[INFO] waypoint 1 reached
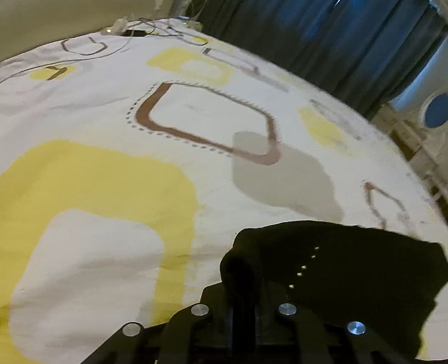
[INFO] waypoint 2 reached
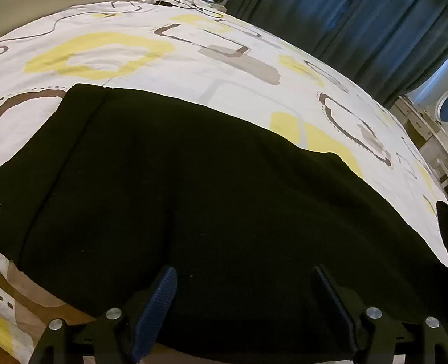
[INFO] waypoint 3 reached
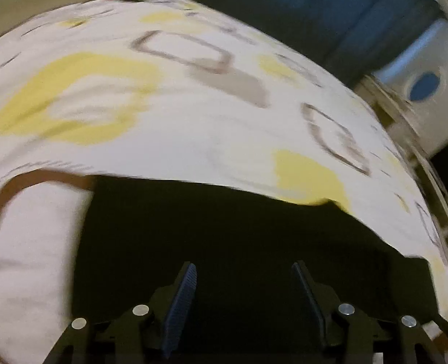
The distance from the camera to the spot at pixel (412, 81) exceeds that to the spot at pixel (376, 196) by 1589 millimetres.
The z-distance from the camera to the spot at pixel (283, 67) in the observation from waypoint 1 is 2509 millimetres.
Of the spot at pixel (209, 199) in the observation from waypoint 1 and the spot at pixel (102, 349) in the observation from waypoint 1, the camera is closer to the spot at pixel (102, 349) in the observation from waypoint 1.
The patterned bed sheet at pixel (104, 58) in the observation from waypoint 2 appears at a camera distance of 263 millimetres.
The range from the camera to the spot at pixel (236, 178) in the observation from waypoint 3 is 279 millimetres.
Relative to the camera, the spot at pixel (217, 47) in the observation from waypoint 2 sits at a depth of 469 millimetres.
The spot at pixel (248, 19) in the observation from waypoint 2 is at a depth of 2330 millimetres.
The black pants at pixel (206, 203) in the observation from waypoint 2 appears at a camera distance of 134 millimetres.
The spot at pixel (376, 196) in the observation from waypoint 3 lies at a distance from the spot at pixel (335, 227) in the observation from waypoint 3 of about 307 millimetres.
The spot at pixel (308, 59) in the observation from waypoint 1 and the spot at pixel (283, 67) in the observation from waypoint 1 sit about 346 millimetres from each other.
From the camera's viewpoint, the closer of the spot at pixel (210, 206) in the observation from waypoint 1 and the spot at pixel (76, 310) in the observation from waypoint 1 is the spot at pixel (76, 310) in the observation from waypoint 1.
